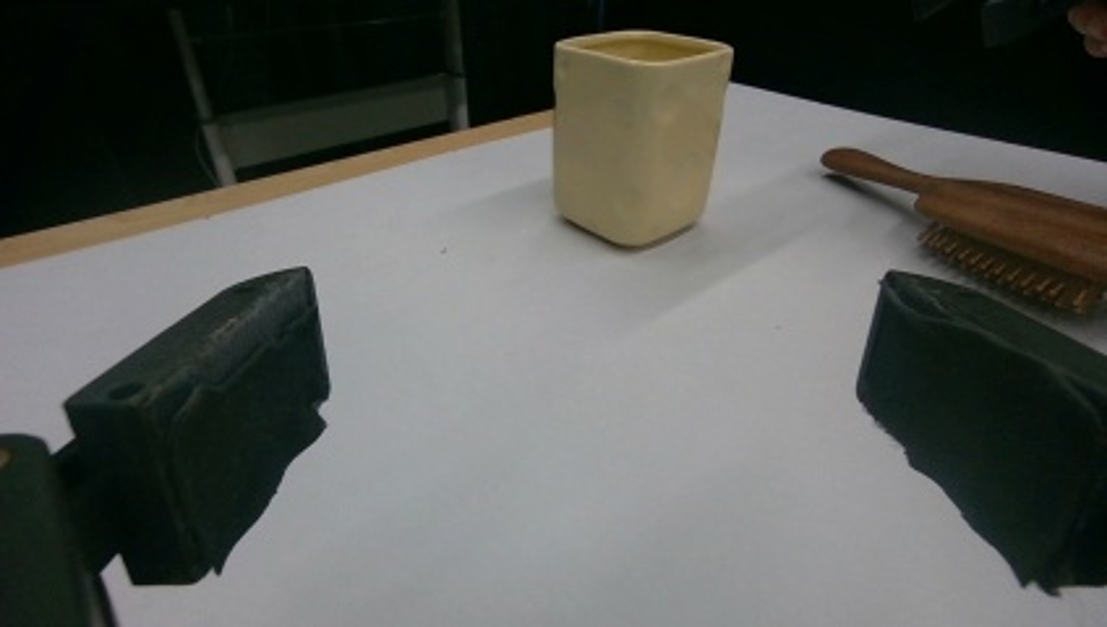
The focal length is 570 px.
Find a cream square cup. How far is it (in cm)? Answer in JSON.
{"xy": [640, 134], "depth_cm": 30.3}
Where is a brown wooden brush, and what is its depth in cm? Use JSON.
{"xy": [993, 228], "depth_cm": 31.4}
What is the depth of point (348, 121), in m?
1.680
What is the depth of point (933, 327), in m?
0.074
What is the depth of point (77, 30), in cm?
121.5
